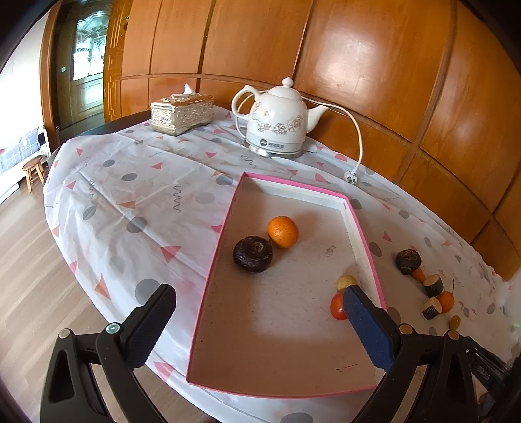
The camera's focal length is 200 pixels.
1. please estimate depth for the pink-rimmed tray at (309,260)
It's 24.2 cm away.
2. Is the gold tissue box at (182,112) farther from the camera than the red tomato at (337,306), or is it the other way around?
The gold tissue box.
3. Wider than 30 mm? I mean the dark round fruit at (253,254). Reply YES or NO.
YES
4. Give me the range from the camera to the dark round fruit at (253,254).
It's 20.5 cm away.
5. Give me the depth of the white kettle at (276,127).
40.1 cm.
